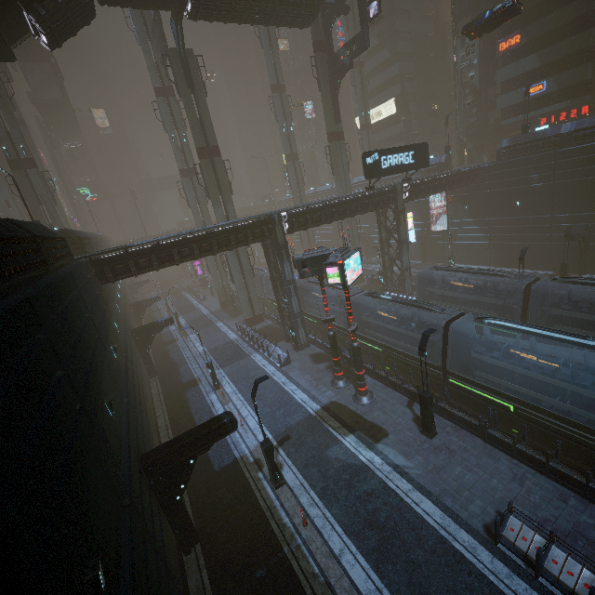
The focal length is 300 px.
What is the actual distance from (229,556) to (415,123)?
211ft

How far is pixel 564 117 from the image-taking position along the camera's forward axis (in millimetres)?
35750

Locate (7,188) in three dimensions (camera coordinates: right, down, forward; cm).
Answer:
(-4304, -1624, 4422)

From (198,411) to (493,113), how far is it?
52903 millimetres

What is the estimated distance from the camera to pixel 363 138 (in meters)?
50.5

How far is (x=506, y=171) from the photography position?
32.0 meters

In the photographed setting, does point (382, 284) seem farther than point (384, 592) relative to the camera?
Yes

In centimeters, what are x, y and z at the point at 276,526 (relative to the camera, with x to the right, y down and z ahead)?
(-88, 965, 1252)

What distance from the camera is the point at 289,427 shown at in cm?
1788

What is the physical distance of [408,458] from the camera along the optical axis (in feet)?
46.7

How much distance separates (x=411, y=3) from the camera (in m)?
49.4

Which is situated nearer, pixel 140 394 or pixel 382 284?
pixel 140 394

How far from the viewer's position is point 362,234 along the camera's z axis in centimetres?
5278

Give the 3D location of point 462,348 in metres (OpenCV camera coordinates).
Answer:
(9.33, 2.87, 16.83)

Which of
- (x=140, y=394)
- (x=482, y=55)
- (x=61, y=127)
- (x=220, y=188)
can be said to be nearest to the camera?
(x=140, y=394)

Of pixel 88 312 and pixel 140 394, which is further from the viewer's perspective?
pixel 140 394

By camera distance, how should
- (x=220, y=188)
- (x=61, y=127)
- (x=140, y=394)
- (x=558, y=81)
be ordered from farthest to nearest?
1. (x=61, y=127)
2. (x=558, y=81)
3. (x=220, y=188)
4. (x=140, y=394)

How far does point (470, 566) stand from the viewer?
32.7 feet

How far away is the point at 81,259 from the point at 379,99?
58642 millimetres

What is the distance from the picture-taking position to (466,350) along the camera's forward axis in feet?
52.5

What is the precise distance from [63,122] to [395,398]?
3311 inches

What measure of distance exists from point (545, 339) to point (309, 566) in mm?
17867

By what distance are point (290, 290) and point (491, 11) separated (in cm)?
2932
